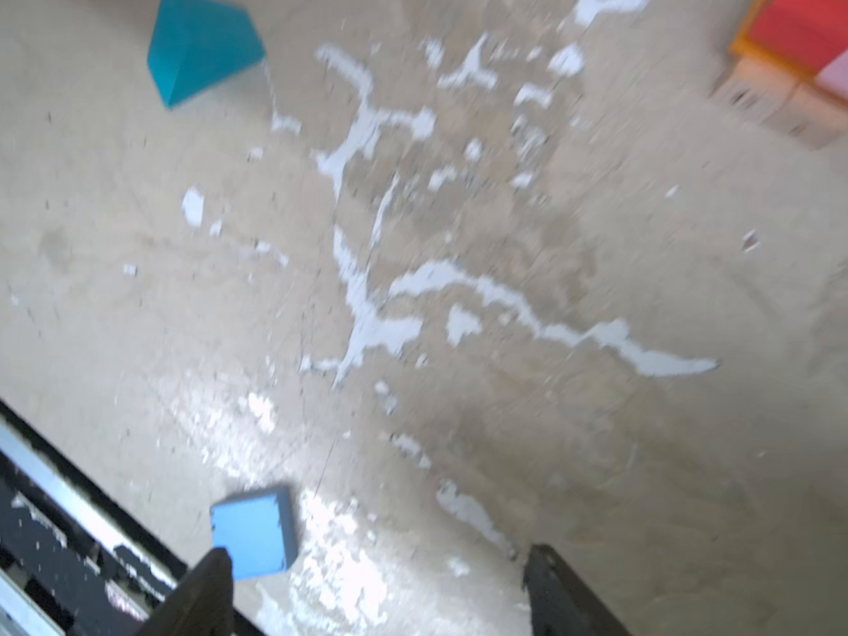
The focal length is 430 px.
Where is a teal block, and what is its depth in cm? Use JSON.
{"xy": [200, 46], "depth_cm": 19.7}
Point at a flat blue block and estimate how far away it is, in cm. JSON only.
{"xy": [255, 541], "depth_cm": 17.9}
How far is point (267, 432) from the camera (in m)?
0.198
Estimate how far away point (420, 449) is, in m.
0.191
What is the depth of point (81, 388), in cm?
20.9
